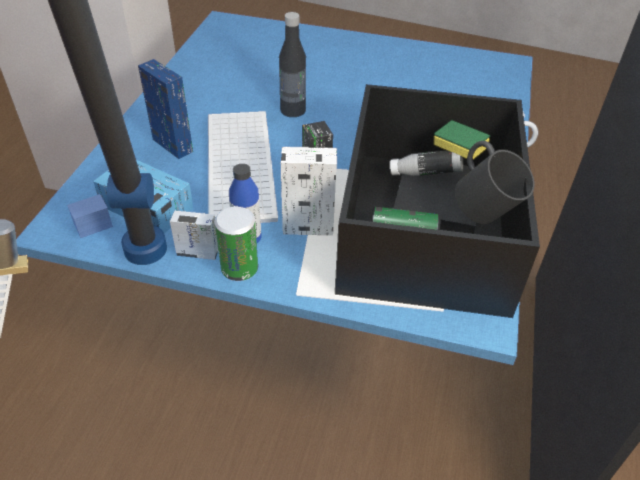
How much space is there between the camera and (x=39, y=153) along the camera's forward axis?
2.387 metres

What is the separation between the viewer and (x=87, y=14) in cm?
77.5

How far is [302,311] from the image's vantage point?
1.073m

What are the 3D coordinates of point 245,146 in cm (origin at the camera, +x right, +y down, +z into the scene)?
(-15.8, -19.9, 135.5)

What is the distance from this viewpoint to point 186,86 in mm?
1548

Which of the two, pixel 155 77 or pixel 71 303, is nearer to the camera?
pixel 155 77

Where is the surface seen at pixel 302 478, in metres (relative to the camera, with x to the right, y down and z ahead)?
(-0.047, 0.638, 1.705)

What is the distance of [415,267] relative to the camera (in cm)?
101.0

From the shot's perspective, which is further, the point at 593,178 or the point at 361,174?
the point at 593,178

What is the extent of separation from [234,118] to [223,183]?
0.229 meters

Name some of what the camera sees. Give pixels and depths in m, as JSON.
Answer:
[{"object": "box", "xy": [166, 108], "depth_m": 1.267}, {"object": "bottle", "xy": [292, 70], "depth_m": 1.379}]

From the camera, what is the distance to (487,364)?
6.478 feet

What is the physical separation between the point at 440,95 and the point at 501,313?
1.449 feet

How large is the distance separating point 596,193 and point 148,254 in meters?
1.126

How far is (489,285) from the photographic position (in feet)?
3.322

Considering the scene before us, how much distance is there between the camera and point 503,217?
1.200 m

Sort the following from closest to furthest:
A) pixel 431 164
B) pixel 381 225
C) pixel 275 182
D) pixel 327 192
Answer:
1. pixel 381 225
2. pixel 327 192
3. pixel 431 164
4. pixel 275 182

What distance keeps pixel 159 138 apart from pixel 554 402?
1.155 m
